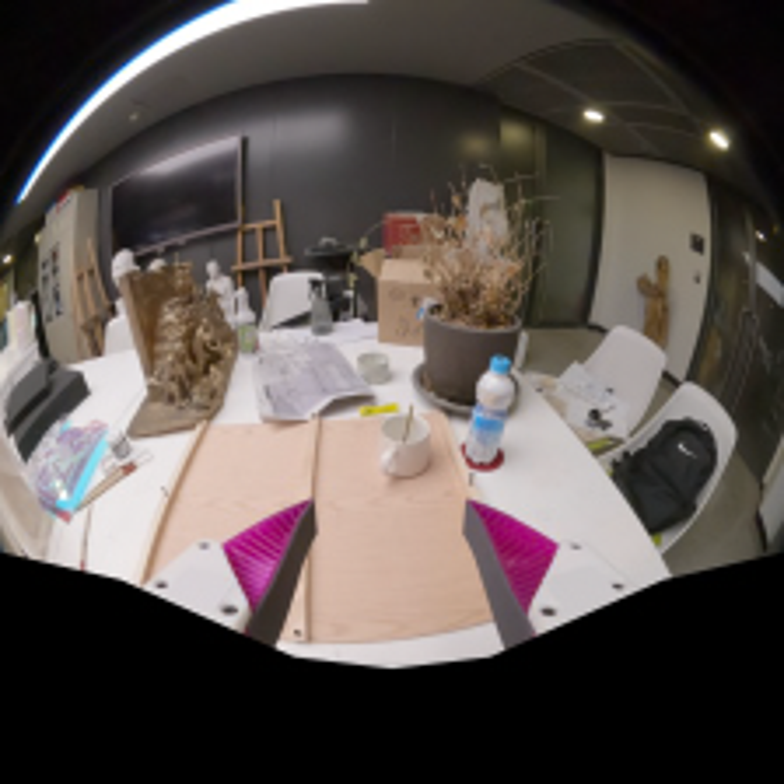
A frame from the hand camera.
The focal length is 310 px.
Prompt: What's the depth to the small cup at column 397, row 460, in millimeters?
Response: 500

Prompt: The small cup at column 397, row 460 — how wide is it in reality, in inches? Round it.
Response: 3

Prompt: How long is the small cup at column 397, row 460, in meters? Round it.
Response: 0.11

